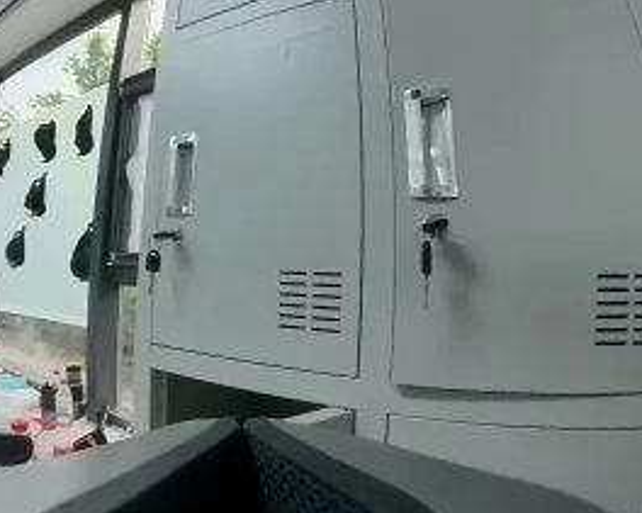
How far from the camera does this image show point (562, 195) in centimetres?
29.7

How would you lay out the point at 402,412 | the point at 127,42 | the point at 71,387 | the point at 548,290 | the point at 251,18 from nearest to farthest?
the point at 548,290 → the point at 402,412 → the point at 251,18 → the point at 71,387 → the point at 127,42

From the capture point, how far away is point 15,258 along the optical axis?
1.66 meters

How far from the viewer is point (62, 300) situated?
150.2cm

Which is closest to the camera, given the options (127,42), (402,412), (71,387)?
(402,412)

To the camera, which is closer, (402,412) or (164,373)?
(402,412)

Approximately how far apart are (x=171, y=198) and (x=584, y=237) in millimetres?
438

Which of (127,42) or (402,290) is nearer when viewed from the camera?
(402,290)

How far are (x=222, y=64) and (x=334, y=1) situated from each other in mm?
158

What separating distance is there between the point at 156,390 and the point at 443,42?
521mm

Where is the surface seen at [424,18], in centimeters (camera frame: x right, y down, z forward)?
(11.6, -24.4, 34.2)

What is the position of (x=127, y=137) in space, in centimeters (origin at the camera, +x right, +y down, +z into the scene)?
(-84.3, -53.4, 142.2)

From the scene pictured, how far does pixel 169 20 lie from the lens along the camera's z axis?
457mm

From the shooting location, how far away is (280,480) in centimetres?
8.8

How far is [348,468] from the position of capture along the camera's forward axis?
82mm

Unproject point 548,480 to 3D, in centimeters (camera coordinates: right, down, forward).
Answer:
(20.8, 19.5, 28.4)

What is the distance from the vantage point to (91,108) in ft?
5.07

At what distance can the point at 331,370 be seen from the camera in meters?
0.35

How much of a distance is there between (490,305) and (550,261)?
0.208 feet

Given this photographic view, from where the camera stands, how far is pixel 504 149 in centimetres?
31.4

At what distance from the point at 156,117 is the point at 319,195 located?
0.27m

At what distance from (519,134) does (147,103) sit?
1.59 m

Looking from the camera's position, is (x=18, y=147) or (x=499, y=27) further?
(x=18, y=147)
